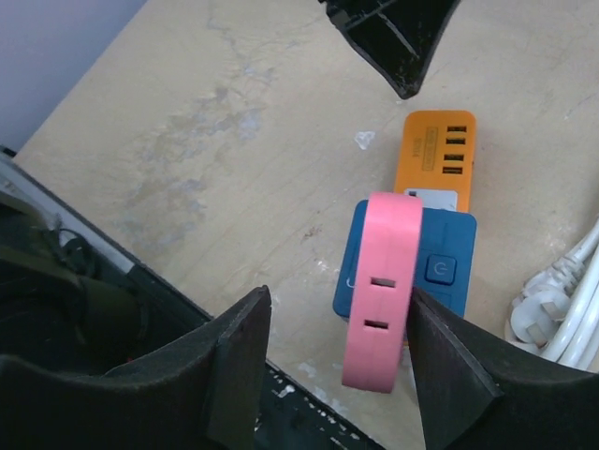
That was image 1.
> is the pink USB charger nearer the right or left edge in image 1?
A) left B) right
B)
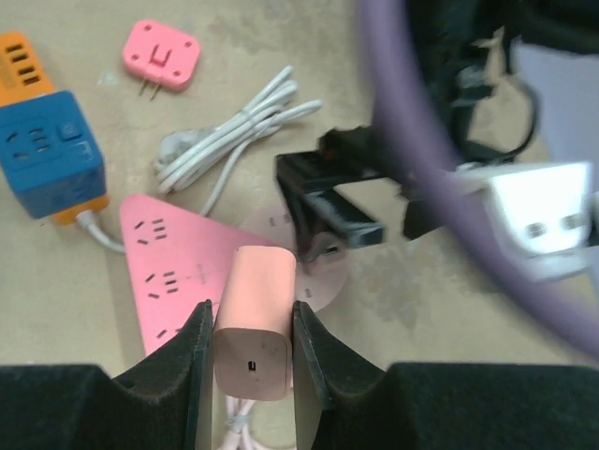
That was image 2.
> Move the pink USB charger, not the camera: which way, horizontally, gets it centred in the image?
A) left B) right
B)
